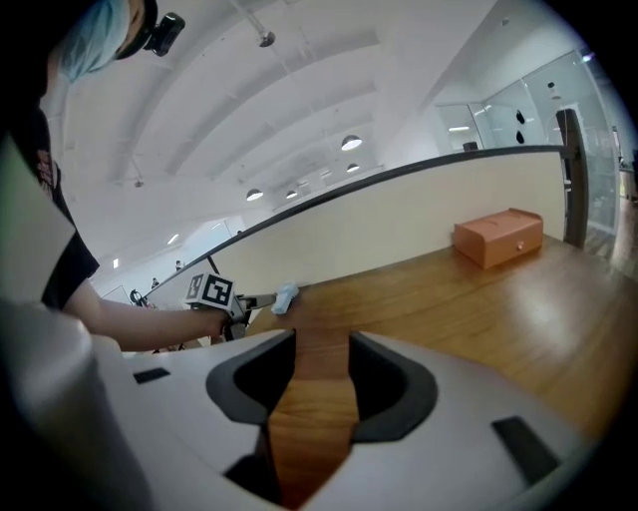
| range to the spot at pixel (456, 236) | 35.5 cm |
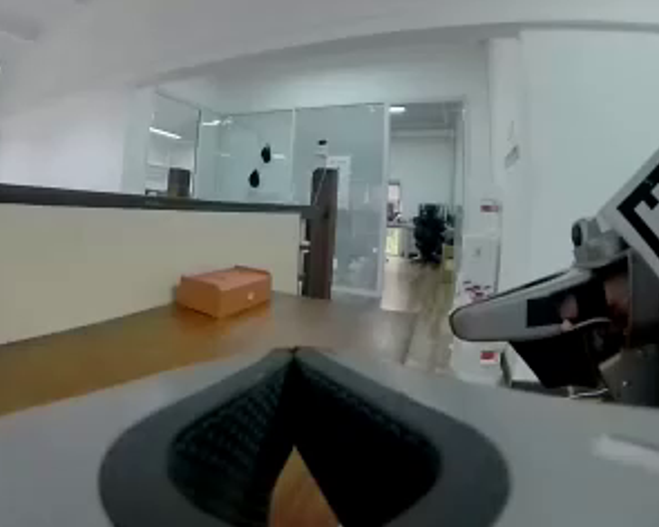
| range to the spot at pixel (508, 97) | 246.4 cm |
